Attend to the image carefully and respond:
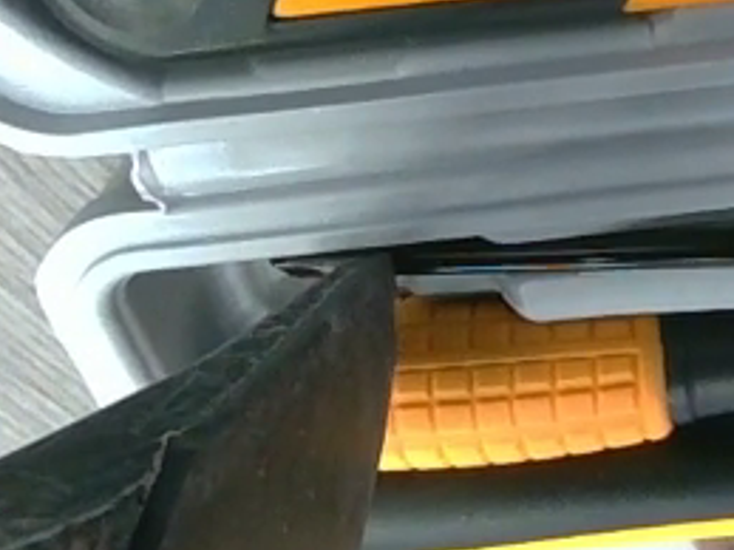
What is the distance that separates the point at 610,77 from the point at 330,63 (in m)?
0.029

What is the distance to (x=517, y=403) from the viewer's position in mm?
152

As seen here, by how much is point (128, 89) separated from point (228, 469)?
0.051 m

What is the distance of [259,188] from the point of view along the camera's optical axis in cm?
13.6

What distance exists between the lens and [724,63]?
0.114 meters

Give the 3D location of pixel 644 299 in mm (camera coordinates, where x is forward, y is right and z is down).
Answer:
(145, 33, 3)

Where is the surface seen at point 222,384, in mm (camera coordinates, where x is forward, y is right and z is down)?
(108, -11, 9)

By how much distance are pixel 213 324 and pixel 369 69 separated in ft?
0.167

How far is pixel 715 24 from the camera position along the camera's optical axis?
4.52 inches

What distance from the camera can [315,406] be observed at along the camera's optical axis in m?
0.118

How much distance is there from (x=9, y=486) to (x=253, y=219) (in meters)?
0.053

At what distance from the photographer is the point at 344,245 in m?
0.137

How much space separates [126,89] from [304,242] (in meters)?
0.024

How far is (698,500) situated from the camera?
160mm

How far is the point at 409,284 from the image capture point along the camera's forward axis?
156 mm

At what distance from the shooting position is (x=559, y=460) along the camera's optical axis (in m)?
0.163

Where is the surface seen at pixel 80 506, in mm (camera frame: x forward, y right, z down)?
(83, -17, 14)
